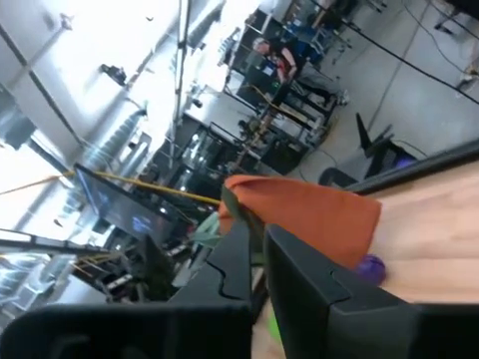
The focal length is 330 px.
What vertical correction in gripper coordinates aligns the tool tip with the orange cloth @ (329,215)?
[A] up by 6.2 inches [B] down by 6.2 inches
B
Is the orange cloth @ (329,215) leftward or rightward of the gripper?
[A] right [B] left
A
